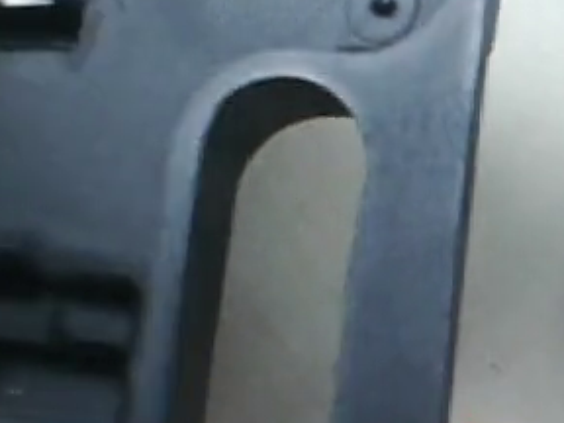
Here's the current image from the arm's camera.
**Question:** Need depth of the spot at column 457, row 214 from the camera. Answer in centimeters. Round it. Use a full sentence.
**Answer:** Along the camera's viewing axis, the spot at column 457, row 214 is 10 cm out.

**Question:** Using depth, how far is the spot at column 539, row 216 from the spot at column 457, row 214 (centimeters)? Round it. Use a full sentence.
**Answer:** From the spot at column 539, row 216 to the spot at column 457, row 214 it is 16 cm.

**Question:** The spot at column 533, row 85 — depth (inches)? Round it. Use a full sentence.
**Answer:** The distance from the camera to the spot at column 533, row 85 is 10 in.

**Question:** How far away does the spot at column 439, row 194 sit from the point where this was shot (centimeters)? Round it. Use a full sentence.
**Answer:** The depth of the spot at column 439, row 194 is 11 cm.

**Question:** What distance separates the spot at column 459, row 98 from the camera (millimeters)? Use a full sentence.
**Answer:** The estimated depth of the spot at column 459, row 98 from the camera is 106 mm.

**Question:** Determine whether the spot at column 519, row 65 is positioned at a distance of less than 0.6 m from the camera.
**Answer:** yes

